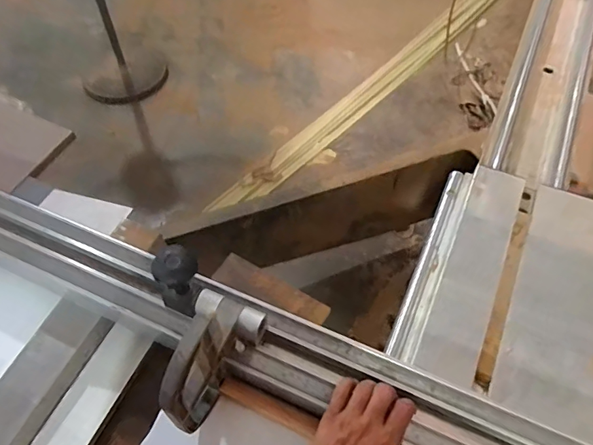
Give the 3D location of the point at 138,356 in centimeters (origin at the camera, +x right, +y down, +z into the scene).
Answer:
(-21.4, 18.1, 59.5)

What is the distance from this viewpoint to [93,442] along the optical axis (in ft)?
1.728

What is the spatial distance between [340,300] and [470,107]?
1.087 metres

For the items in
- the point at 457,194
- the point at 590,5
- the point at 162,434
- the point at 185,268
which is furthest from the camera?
the point at 590,5

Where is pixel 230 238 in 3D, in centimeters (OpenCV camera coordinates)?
(-18.4, 4.5, 125.9)

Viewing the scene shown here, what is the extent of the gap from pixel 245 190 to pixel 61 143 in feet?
3.234

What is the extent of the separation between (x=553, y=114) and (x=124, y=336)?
91.0 cm

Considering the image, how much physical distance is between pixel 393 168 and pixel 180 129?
1.001 metres

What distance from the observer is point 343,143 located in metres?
1.945

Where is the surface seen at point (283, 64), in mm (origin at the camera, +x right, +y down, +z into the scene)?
(-69, -713, 2207)

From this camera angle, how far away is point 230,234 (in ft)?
4.123

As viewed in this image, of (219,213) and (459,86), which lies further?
(459,86)

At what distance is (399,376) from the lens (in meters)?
0.499

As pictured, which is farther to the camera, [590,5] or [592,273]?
[590,5]

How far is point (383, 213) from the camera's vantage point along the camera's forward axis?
1.460m

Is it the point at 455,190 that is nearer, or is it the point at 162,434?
the point at 162,434

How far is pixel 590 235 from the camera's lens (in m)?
0.712

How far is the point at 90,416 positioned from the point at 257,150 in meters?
1.736

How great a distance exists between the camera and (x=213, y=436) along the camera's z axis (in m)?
0.509

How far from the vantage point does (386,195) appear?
140.9cm

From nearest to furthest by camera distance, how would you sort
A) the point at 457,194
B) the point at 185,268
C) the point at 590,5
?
the point at 185,268, the point at 457,194, the point at 590,5

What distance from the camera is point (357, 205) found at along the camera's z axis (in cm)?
139.0

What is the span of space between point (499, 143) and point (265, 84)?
1.388 meters
